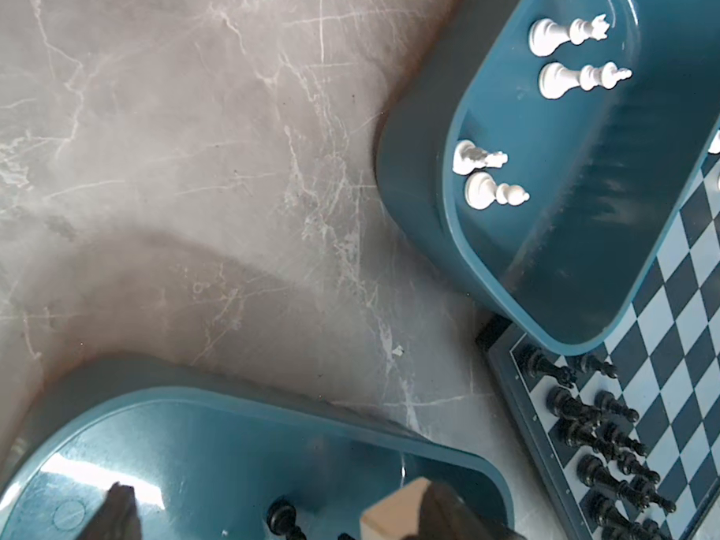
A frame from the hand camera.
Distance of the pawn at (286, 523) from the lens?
Roughly 0.280 meters.
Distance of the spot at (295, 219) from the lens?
Roughly 0.260 meters.
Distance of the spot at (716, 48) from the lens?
Roughly 0.351 meters.
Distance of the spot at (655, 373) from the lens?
Roughly 0.444 meters.
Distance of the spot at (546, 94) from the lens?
Roughly 0.339 meters.
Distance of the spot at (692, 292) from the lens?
Roughly 0.455 meters.
